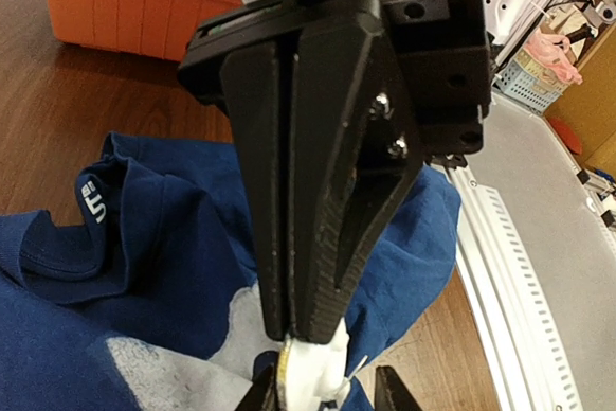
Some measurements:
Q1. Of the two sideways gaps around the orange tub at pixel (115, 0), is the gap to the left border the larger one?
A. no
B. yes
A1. A

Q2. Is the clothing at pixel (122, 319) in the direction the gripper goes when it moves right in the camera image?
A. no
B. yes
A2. A

